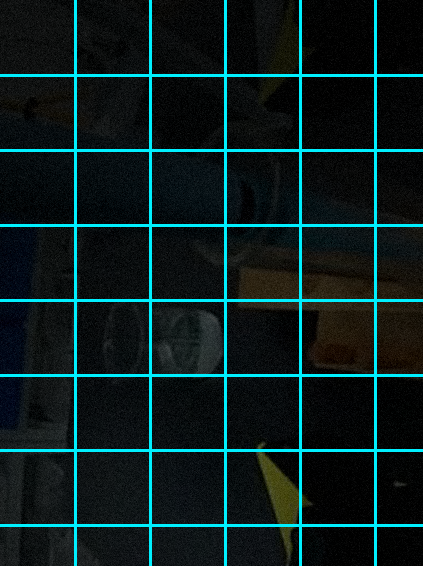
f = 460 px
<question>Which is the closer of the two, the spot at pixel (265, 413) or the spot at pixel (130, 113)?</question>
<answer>spot at pixel (265, 413)</answer>
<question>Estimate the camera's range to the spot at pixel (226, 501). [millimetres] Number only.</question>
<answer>347</answer>
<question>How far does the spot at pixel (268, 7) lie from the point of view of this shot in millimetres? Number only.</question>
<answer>342</answer>
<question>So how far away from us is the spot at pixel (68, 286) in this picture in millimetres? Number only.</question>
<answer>1977</answer>
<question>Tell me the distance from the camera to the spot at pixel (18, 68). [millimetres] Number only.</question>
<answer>2134</answer>
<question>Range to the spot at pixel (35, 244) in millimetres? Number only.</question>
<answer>1629</answer>
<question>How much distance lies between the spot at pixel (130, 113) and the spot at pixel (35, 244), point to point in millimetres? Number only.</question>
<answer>1285</answer>
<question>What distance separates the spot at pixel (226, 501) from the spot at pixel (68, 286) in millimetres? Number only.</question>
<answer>1764</answer>
